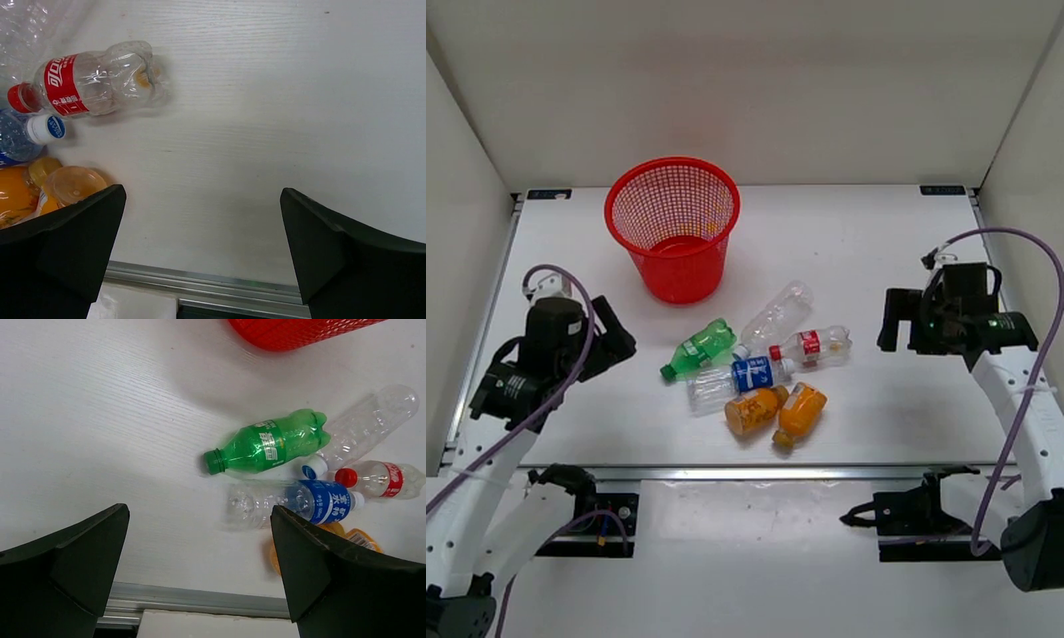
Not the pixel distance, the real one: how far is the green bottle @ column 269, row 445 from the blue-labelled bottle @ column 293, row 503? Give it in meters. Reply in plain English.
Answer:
Estimated: 0.106 metres.
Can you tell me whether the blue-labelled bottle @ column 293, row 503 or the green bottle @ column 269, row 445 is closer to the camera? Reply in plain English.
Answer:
The green bottle is the nearer one.
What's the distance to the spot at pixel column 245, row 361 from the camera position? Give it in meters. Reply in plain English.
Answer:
The camera is 0.344 metres from the spot at pixel column 245, row 361.
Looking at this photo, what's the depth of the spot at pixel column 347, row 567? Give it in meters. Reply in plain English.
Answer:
0.068 metres.
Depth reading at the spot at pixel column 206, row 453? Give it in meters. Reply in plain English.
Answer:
Close to 0.324 metres.
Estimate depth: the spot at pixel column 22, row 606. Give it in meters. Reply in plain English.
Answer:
0.067 metres, roughly.
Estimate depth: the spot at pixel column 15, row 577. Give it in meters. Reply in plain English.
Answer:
Somewhere near 0.064 metres.
